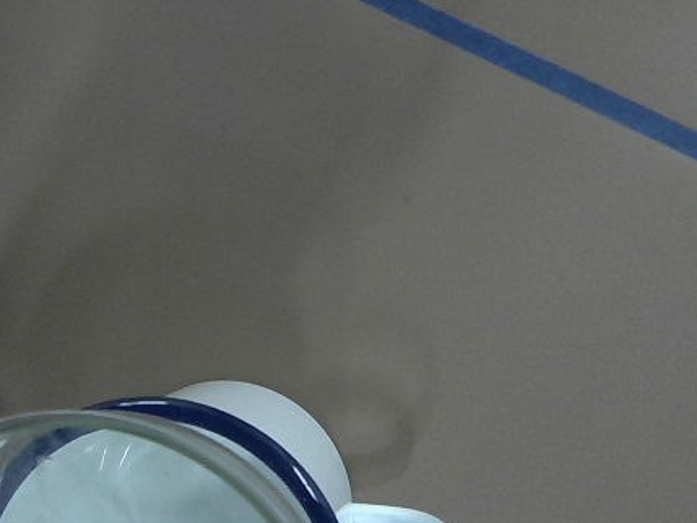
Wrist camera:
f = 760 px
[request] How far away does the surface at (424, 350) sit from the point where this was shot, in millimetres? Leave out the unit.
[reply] 299
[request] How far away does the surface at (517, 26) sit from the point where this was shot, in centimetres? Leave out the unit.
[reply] 30.3
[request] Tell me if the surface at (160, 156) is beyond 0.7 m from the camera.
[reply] nope
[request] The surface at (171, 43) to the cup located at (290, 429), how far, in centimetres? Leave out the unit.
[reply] 16.5
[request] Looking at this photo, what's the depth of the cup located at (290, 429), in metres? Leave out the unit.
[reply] 0.281
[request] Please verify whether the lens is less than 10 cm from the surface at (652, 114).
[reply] nope
